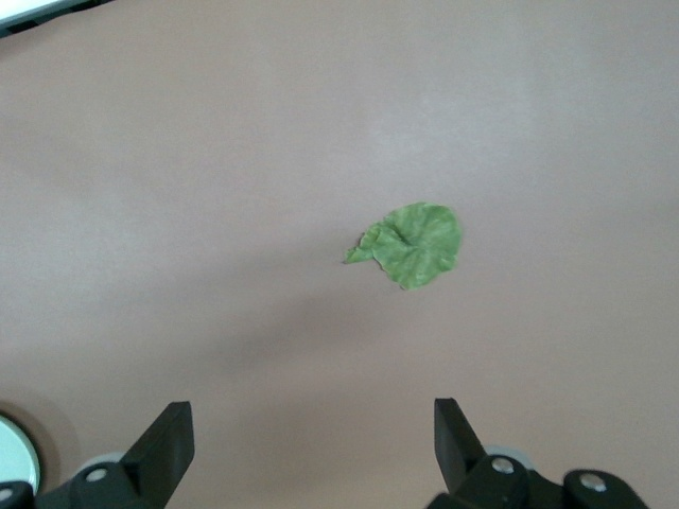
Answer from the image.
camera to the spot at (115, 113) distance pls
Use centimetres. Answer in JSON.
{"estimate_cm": 52.2}

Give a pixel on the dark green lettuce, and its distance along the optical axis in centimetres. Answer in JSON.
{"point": [412, 244], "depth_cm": 51.7}

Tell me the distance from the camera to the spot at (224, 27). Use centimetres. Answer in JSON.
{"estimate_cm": 49.4}

